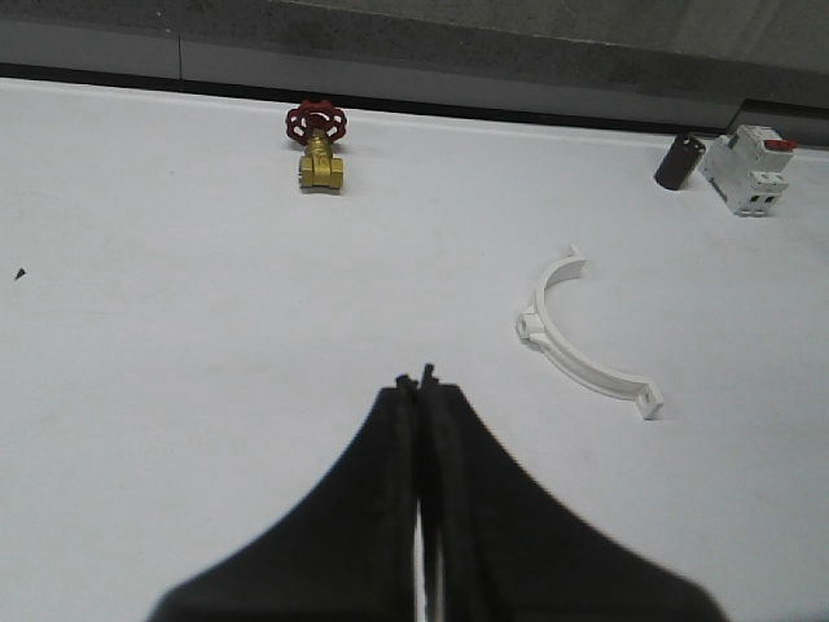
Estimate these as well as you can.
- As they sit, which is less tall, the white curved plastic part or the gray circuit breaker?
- It's the white curved plastic part.
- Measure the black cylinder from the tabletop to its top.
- Its top is 0.051 m up.
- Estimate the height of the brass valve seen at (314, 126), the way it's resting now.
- It's 0.041 m tall.
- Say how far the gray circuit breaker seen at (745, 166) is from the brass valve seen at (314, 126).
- It comes to 0.406 m.
